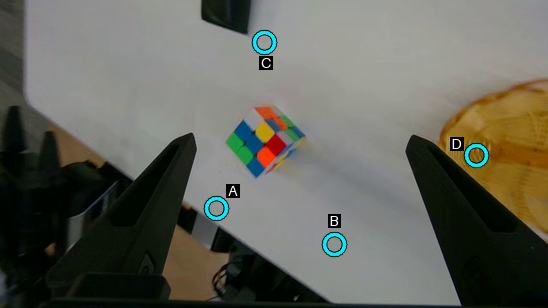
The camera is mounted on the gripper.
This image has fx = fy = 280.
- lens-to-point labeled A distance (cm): 42.7
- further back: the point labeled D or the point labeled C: point labeled C
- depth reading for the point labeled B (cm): 35.8
